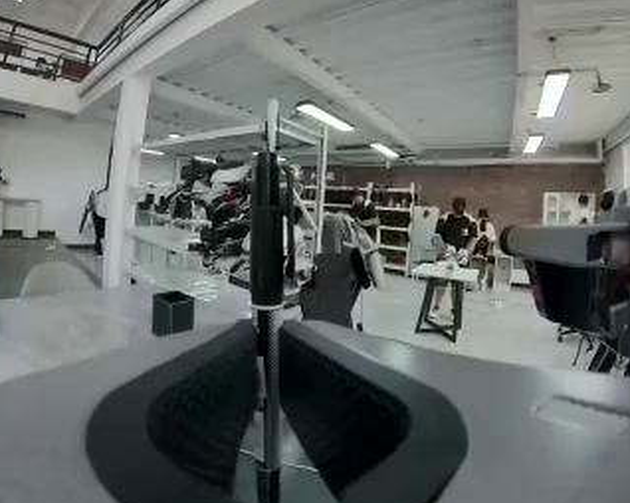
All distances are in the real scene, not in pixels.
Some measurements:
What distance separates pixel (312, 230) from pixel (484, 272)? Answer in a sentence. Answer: Taking depth into account, pixel (312, 230) and pixel (484, 272) are 519 cm apart.
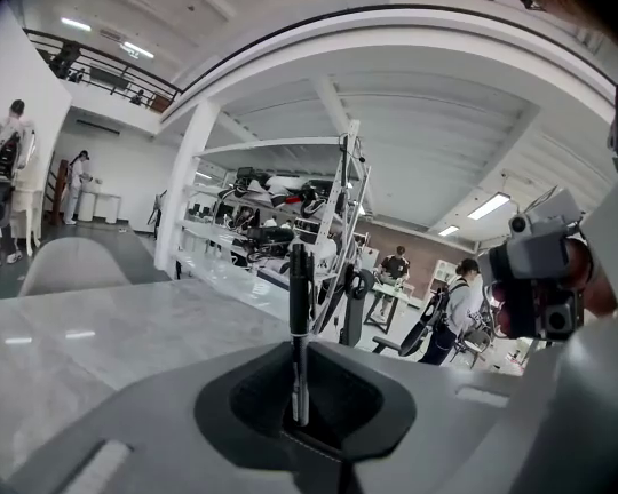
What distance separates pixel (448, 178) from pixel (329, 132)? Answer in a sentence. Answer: Taking depth into account, pixel (448, 178) and pixel (329, 132) are 223 cm apart.
